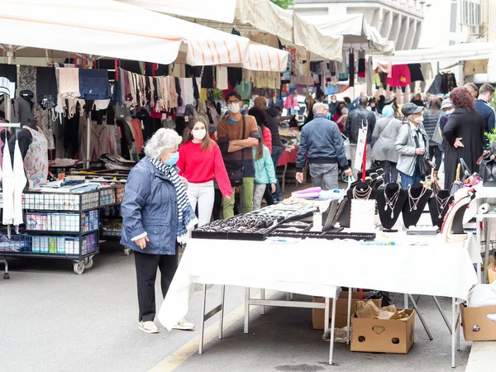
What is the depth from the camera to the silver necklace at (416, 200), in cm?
737.1
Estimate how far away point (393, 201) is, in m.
7.336
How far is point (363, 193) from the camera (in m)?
7.266
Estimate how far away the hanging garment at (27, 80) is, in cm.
1030.5
